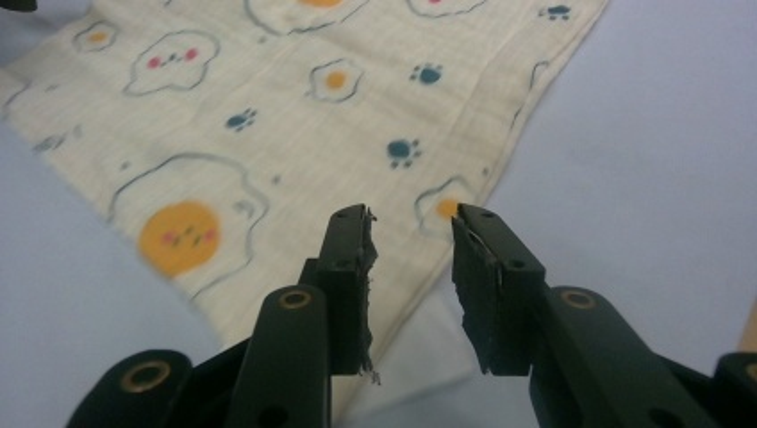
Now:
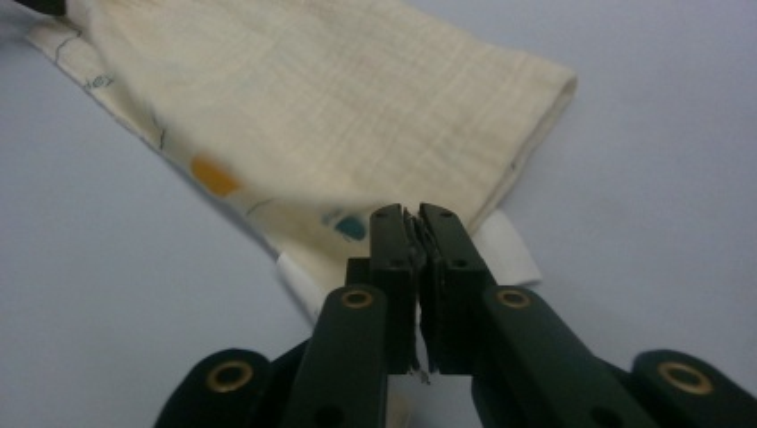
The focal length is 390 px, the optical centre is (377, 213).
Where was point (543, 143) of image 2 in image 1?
hidden
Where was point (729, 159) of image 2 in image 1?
[669, 232]
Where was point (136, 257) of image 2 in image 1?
[76, 356]
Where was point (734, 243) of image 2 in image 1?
[665, 333]
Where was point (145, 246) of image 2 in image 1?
[85, 344]
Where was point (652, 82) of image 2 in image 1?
[599, 139]
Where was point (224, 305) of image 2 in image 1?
hidden
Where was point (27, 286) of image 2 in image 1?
out of view
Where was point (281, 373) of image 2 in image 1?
on the gripper
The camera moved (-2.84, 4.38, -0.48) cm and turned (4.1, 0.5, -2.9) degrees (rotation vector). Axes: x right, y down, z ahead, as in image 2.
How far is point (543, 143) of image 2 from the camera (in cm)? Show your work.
Match in image 1: hidden, so can't triangulate
Depth ≈ 16.0 cm
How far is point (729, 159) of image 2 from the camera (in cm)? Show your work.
Match in image 1: (669, 232)
Lens distortion: small
With the camera's turn undone = (669, 232) rotated by (-4.1, -0.5, 2.9) degrees = (664, 275)
Shift in y = 275 - 159 = 116 px
Pixels from centre = 275 - 213 = 62 px
Depth = (focal length · move down - pixels from centre · move ahead) / shift = (390 · 4.38 - 62 · (-0.48)) / 116 = (1708.2 - (-29.76)) / 116 = 1737.96 / 116 = 15.0 cm
